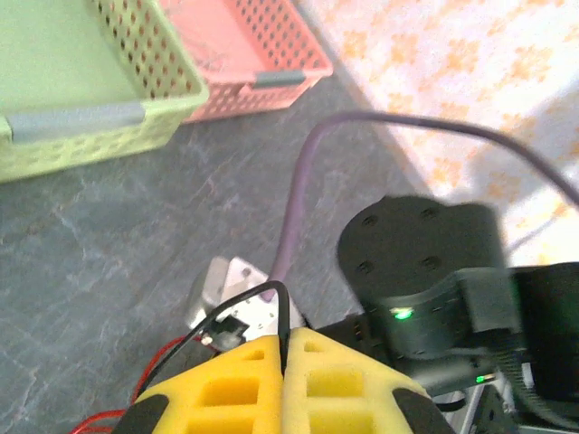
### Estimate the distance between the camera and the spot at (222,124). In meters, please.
0.406

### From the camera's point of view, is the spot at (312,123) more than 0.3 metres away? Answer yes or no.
yes

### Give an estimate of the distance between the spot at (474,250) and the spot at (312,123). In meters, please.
0.405

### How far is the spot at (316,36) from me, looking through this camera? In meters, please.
0.677

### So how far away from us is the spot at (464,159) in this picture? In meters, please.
0.604

